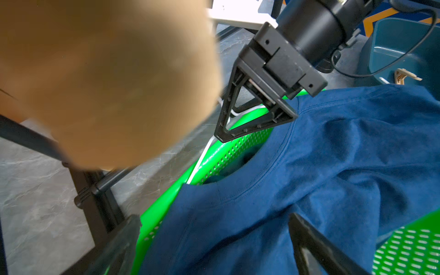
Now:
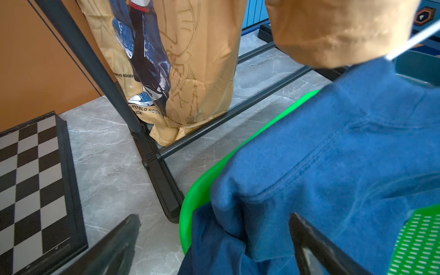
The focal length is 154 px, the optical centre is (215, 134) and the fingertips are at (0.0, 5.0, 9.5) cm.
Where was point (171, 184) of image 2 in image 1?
[112, 225]
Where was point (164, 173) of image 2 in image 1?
[104, 211]
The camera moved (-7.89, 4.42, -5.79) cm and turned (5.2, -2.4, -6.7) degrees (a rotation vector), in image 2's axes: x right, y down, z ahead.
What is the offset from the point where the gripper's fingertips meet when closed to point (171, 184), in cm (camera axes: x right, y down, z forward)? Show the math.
Match in image 1: (112, 225)
Lens distortion: small
With the camera's turn undone = (112, 225) rotated by (-5.2, 2.4, 6.7) degrees = (105, 229)
Shift in x = 105 - 171 = -66 px
Pixels from centre = 105 - 215 = -110 px
Depth = (focal length × move right - pixels from centre × move ahead) / shift = (154 × (-7.89) - (-110) × (-5.79)) / (-66) = (-1215.06 - 636.9) / (-66) = -1851.96 / (-66) = 28.1 cm
Right of the camera ≈ -8.1 cm
Down from the camera ≈ 8.5 cm
From the fingertips = (right, down, depth) - fingertips = (-8.1, 8.5, 28.1) - (0.0, 5.0, 9.5) = (-8.1, 3.5, 18.6) cm
Would the fingertips close on that exact spot? no
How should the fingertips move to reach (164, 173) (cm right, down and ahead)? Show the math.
Match in image 1: (104, 211)
Lens distortion: small
With the camera's turn undone = (104, 211) rotated by (-5.2, 2.4, 6.7) degrees = (100, 213)
Shift in x = 100 - 164 = -64 px
Pixels from centre = 100 - 215 = -115 px
Depth = (focal length × move right - pixels from centre × move ahead) / shift = (154 × (-7.89) - (-115) × (-5.79)) / (-64) = (-1215.06 - 665.85) / (-64) = -1880.91 / (-64) = 29.4 cm
Right of the camera ≈ -9.7 cm
Down from the camera ≈ 6.9 cm
From the fingertips = (right, down, depth) - fingertips = (-9.7, 6.9, 29.4) - (0.0, 5.0, 9.5) = (-9.7, 1.9, 19.9) cm
Would the fingertips close on that exact spot? no
